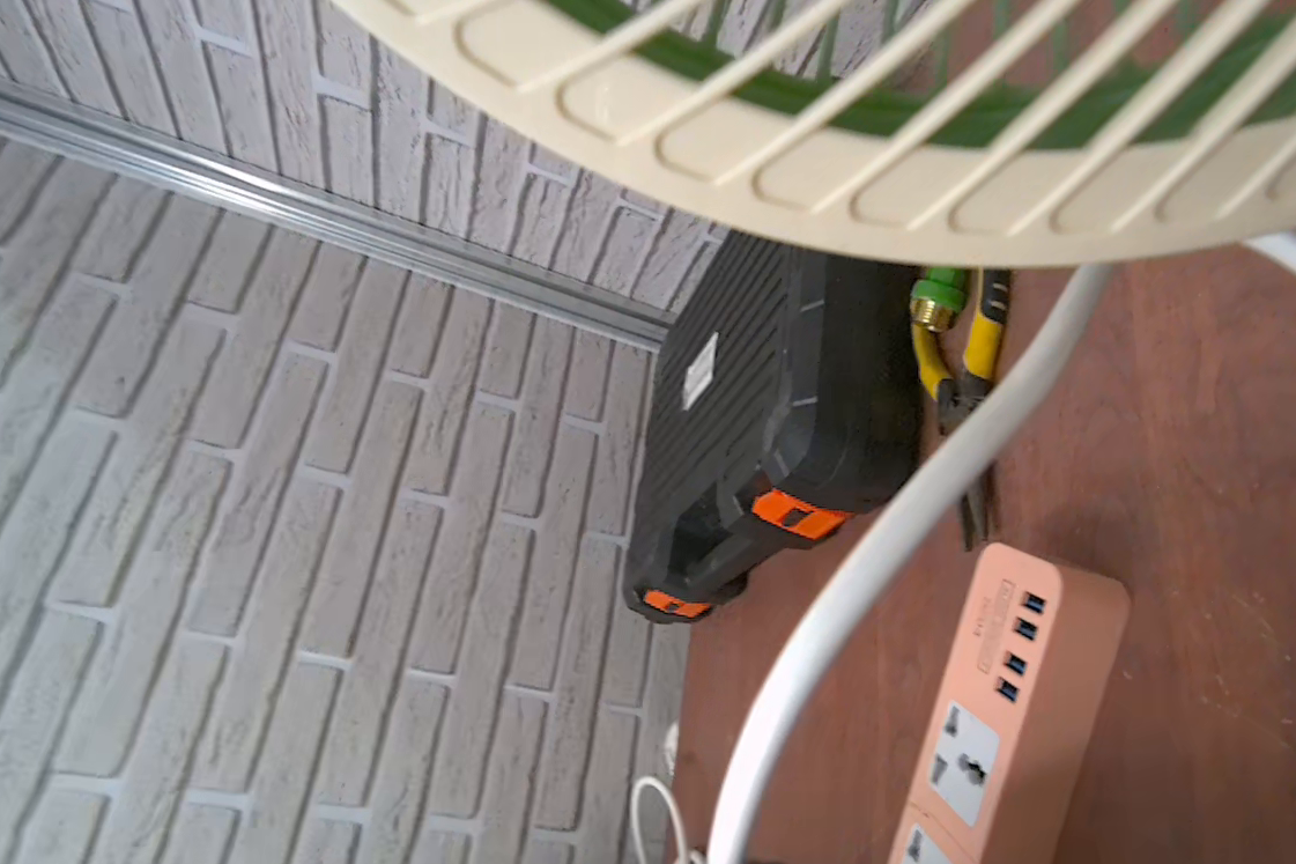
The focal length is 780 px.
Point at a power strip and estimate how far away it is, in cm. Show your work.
Location: (1043, 613)
Edges: (922, 760), (1067, 806)
Span in the image = sqrt((1067 - 922)^2 + (806 - 760)^2) = 152 px
Physical span: about 5.5 cm
Depth = focal length * physical span / span in the image = 780 * 5.5 / 152 = 28.2 cm
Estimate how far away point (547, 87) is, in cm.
8.1
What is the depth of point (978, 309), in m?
0.39
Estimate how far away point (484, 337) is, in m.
0.84
